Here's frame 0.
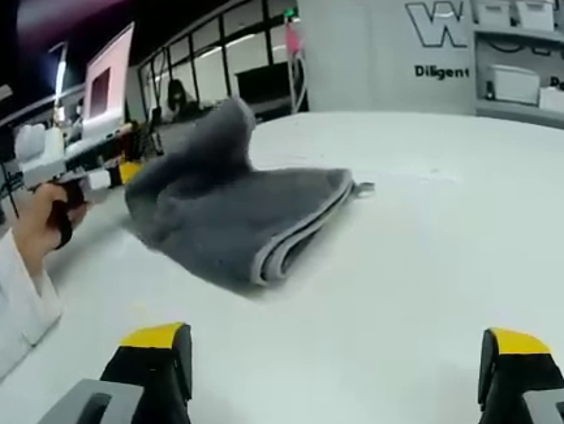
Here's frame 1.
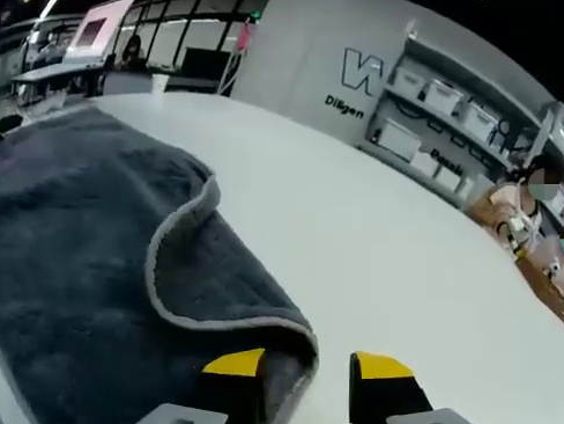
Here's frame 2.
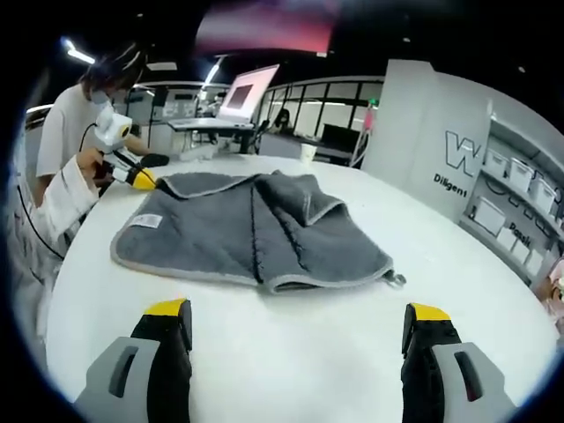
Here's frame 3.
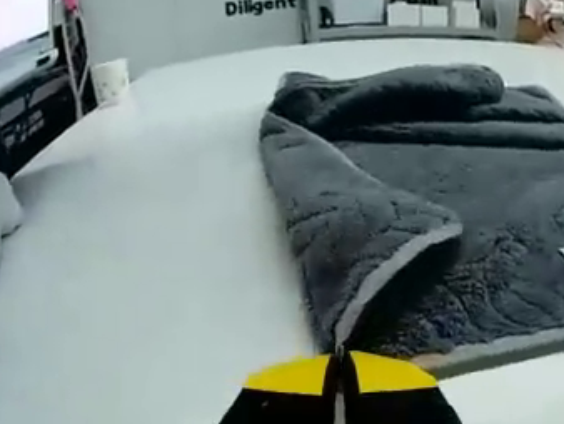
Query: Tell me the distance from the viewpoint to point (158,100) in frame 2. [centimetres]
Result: 234.1 cm.
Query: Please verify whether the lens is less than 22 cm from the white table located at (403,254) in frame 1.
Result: no
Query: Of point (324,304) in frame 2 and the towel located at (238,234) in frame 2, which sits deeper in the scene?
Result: the towel located at (238,234) in frame 2
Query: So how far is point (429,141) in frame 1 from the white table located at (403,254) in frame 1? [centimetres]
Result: Around 253.3 cm, point to point.
